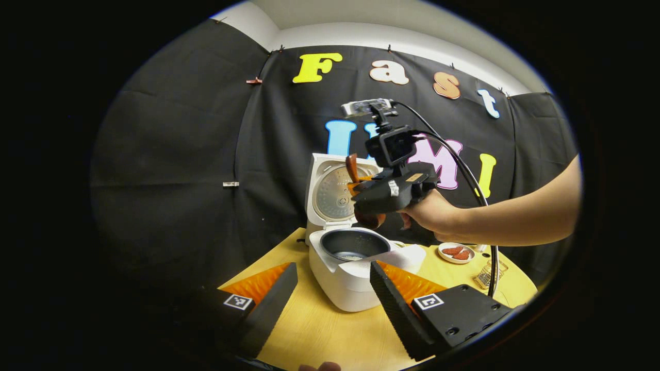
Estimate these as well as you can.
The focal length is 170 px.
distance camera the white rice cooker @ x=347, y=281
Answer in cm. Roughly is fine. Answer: 27 centimetres, roughly.
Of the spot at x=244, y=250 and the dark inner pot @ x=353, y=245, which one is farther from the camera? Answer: The spot at x=244, y=250.
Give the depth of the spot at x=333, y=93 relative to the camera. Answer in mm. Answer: I'd say 800 millimetres.
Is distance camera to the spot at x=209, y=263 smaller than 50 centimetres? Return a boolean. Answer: false
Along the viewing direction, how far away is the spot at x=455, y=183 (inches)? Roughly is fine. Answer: I'd estimate 29 inches.
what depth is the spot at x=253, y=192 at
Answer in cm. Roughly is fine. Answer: Close to 90 centimetres.
